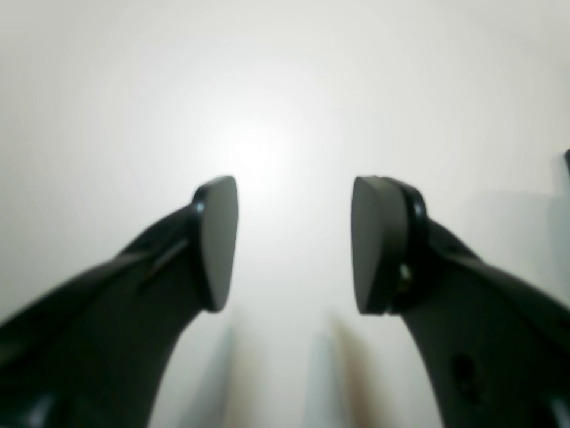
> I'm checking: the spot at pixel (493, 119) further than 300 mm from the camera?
no
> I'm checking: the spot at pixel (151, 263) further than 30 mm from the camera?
yes
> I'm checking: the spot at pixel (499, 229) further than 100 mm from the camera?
yes
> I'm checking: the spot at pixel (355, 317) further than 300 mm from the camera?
no
